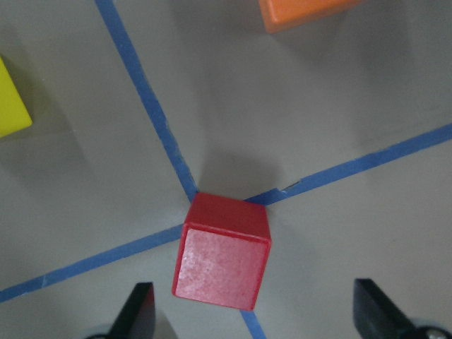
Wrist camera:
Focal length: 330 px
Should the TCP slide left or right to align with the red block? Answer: Left.
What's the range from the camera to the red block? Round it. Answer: Approximately 7 inches.
